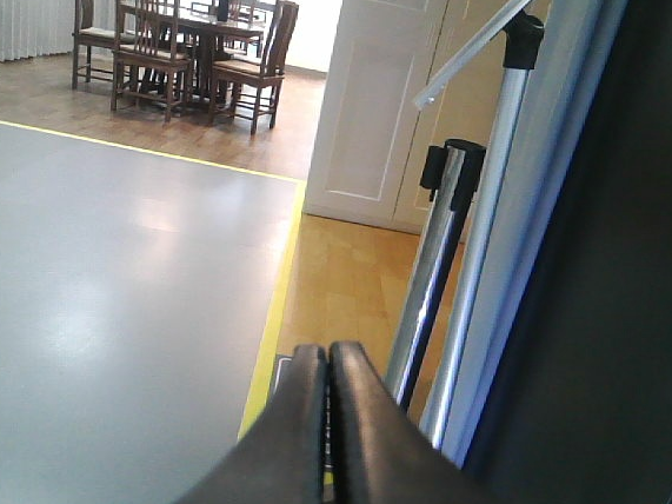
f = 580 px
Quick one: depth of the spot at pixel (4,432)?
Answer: 135 cm
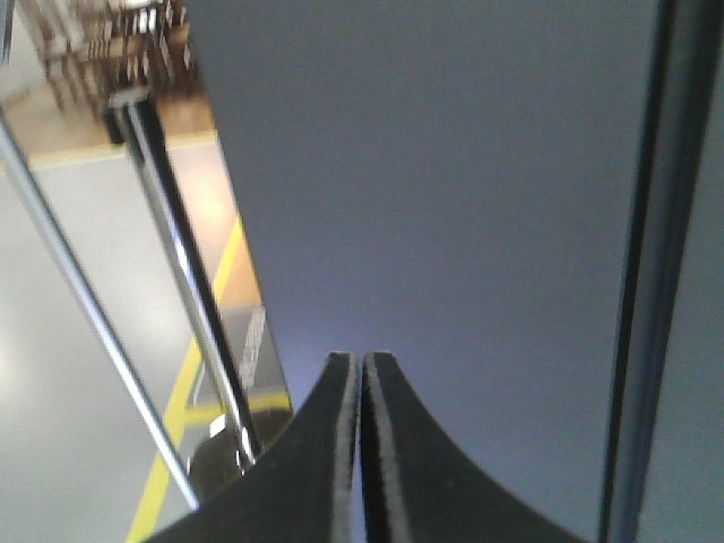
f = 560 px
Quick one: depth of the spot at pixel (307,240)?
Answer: 53 cm
